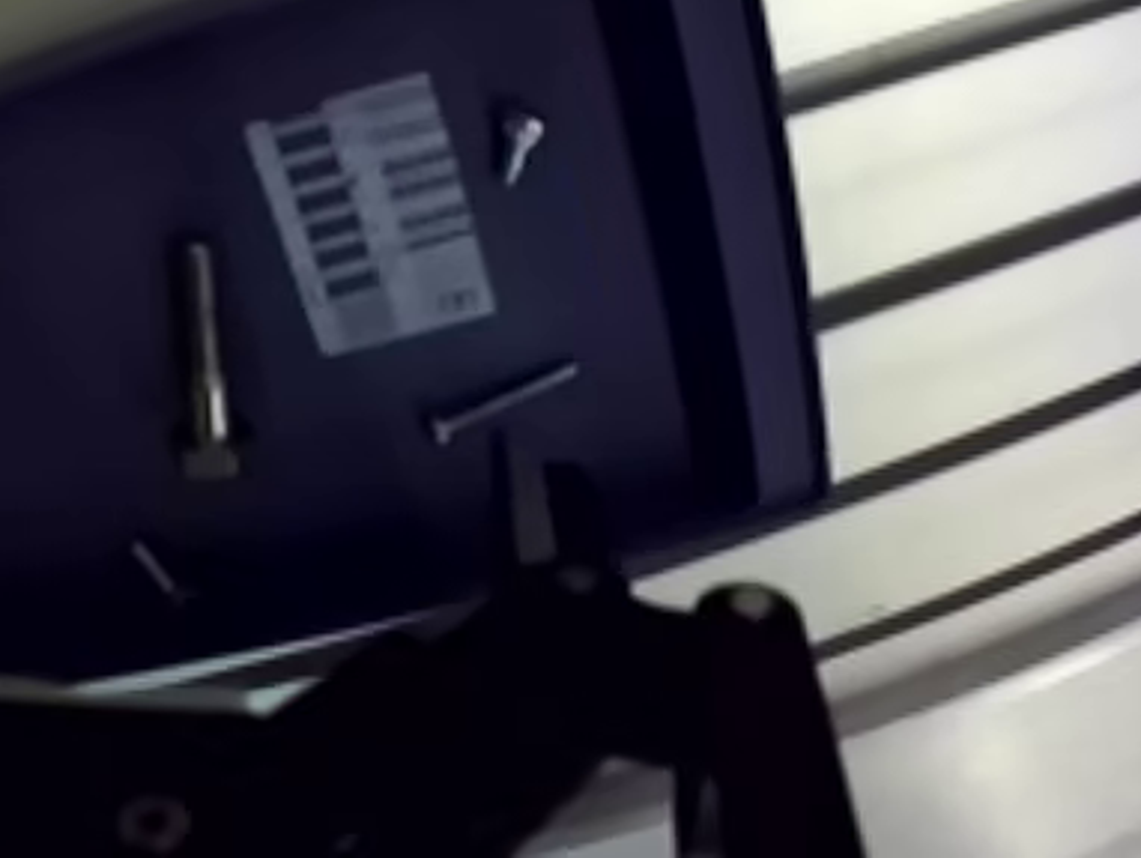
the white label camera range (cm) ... 21.2
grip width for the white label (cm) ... 3.5
